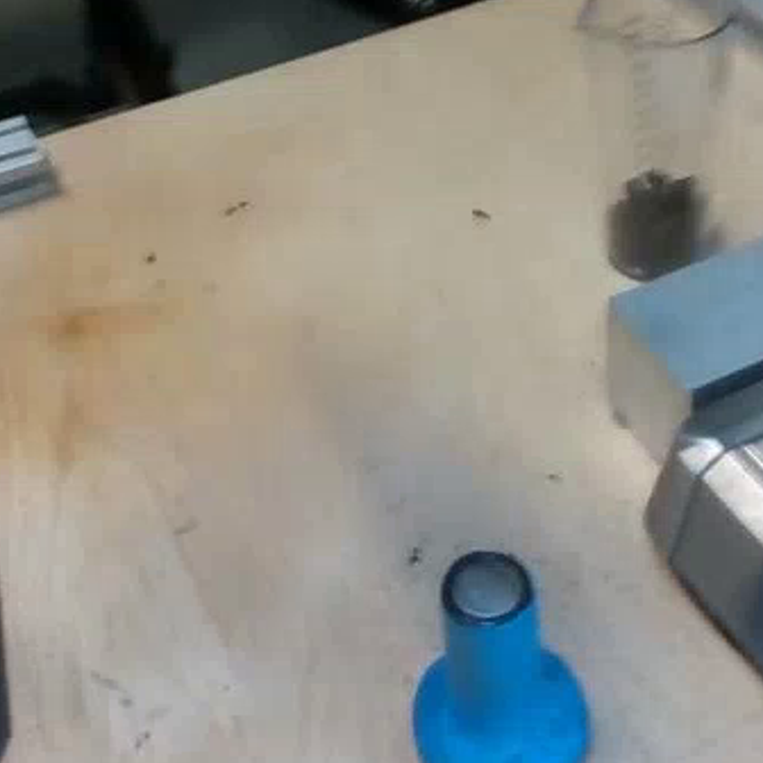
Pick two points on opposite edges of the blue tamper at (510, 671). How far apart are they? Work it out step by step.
Actual span ≈ 4.2 cm
Edges: (425, 671), (573, 671)
Span in pixels = 573 − 425 = 148 px
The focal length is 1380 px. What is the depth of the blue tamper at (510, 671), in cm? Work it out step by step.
Depth = focal length × actual span / span in pixels = 1380 × 4.2 / 148 = 39.2 cm
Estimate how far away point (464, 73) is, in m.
0.67
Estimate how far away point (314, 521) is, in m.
0.47
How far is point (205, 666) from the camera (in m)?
0.43
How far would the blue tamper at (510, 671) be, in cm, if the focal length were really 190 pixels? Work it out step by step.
Depth = focal length × actual span / span in pixels = 190 × 4.2 / 148 = 5.4 cm
